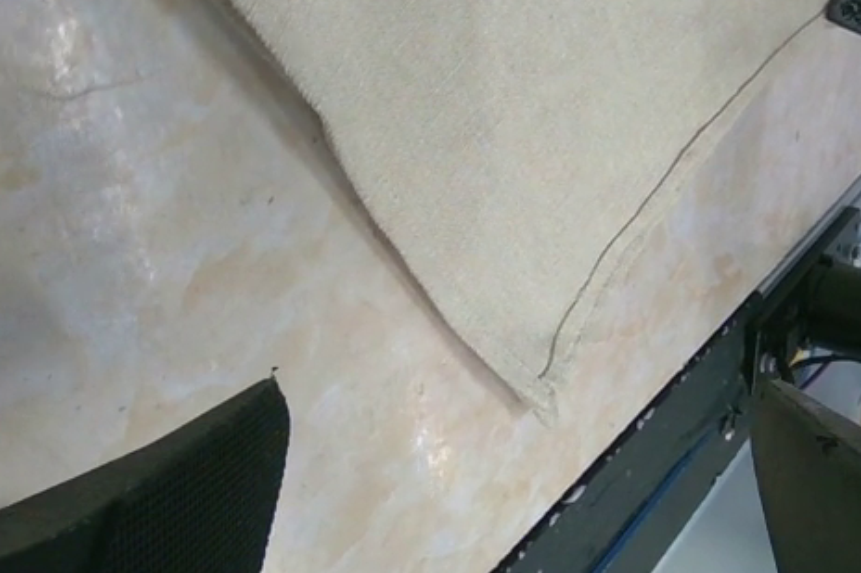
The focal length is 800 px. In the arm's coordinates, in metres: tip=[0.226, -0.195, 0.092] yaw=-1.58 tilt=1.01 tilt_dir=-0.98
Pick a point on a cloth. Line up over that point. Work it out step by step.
Cloth: at (526, 12)
Going straight down, the gripper lands at: (255, 304)
Gap right in the picture ≈ 0.102 m
Gap up in the picture ≈ 0.066 m
Picture right, in the arm's axes = (cos(yaw), sin(yaw)) = (cos(-1.58), sin(-1.58)) = (-0.009, -1.000)
Picture up, in the arm's axes = (-sin(yaw), cos(yaw)) = (1.000, -0.009)
Move = gap right · picture right + gap up · picture up = 0.102 · (-0.009, -1.000) + 0.066 · (1.000, -0.009) = (0.065, -0.103) m
Target = tip + move = (0.226, -0.195) + (0.065, -0.103) = (0.291, -0.298) m
Distance to move = √(0.065² + (-0.103)²) = 0.122 m
Already lined up (within 0.02 m)? 0.122 ≥ 0.02, so no
